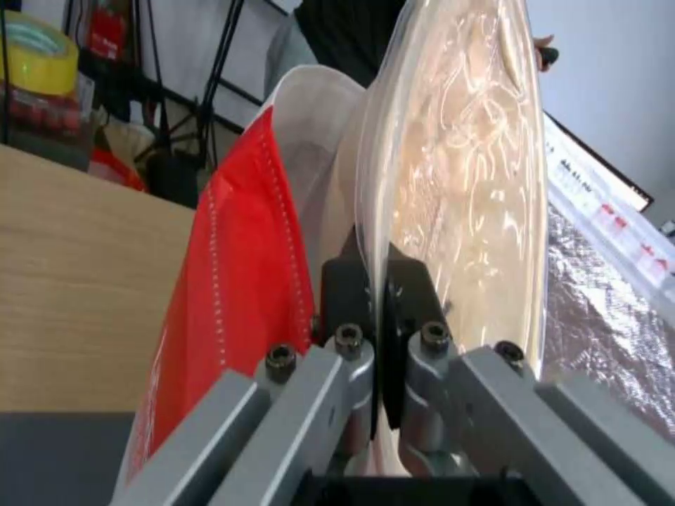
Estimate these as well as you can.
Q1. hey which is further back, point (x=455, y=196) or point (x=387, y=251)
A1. point (x=455, y=196)

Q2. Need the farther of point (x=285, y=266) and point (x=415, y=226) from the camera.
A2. point (x=415, y=226)

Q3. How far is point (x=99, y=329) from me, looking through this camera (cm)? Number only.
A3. 33.0

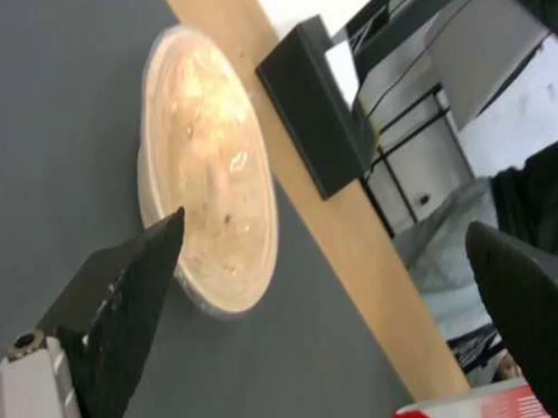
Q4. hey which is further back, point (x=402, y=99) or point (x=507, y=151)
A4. point (x=402, y=99)

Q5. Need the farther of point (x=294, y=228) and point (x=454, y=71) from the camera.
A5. point (x=454, y=71)

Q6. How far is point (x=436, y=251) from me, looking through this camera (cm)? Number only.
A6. 133.2

